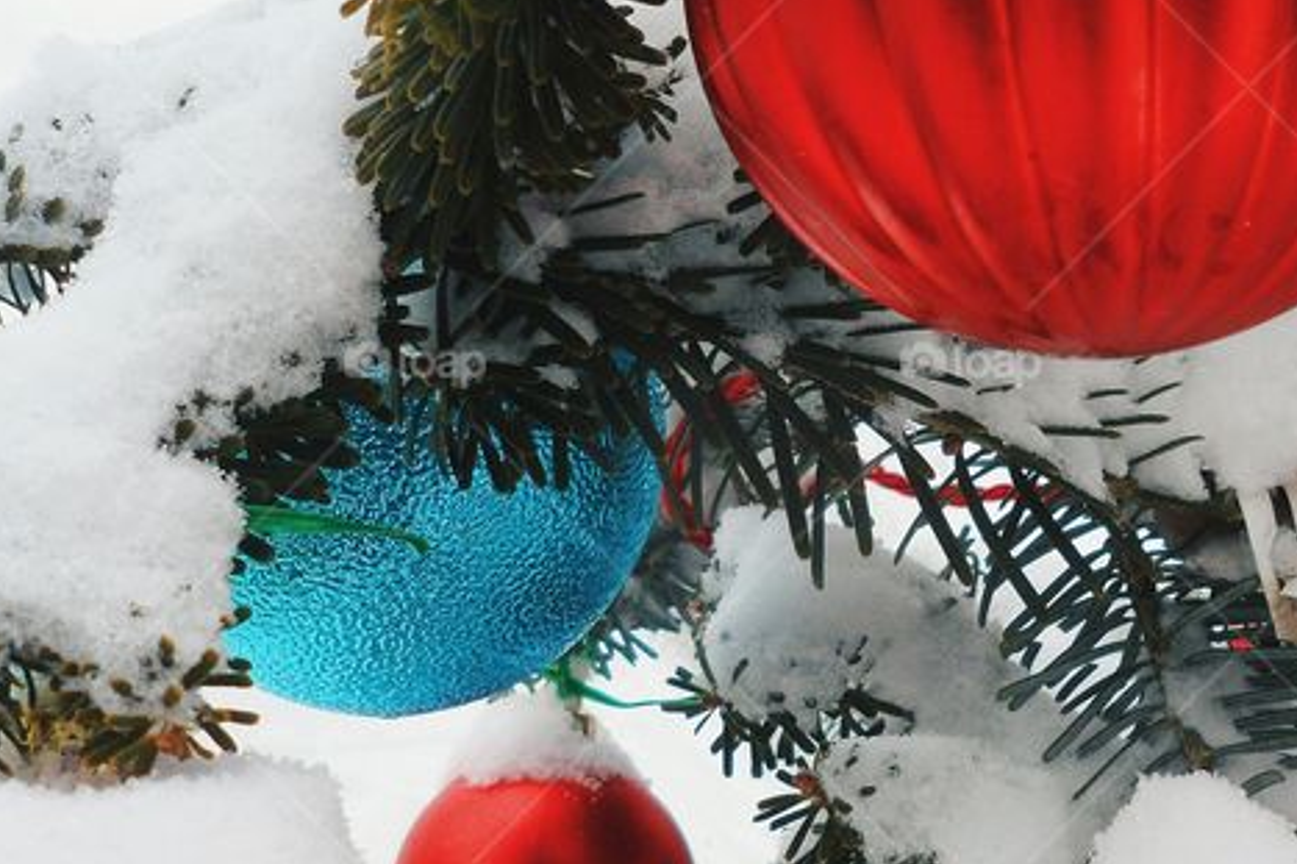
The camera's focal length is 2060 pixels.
Query: Figure out the length of the small blue ornament at (x=437, y=570).
Options: 14 cm | 5 cm | 8 cm
Result: 8 cm
